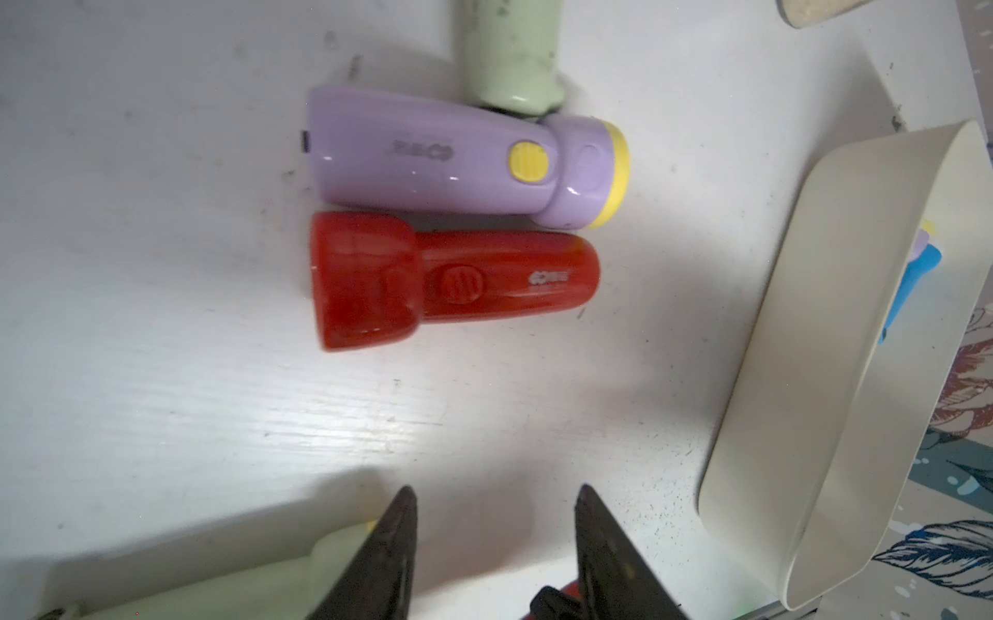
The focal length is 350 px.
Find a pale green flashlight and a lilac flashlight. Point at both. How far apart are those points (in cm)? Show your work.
Pale green flashlight: pixel (510, 52), depth ≈ 12.4 cm
Lilac flashlight: pixel (456, 156), depth ≈ 11.7 cm
Gap across the image ≈ 4.2 cm
Depth gap = 12.4 - 11.7 = 0.7 cm
Distance = sqrt(gap across the image^2 + depth gap^2) = sqrt(4.2^2 + 0.7^2) = 4.3 cm
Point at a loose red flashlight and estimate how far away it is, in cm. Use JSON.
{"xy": [456, 278], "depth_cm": 12.4}
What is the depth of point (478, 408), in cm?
18.9
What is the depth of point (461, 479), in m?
0.194
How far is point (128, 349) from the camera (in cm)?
11.7
